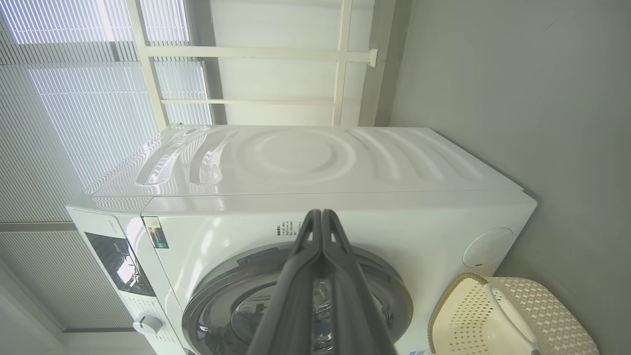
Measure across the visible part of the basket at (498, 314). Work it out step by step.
Actual size ~ 26.7 cm
Edge pixels: (432, 314), (571, 314)
Size in pixels = 571 - 432 = 139 px
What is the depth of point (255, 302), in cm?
52.2
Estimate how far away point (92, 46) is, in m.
1.17
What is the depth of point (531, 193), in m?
0.48
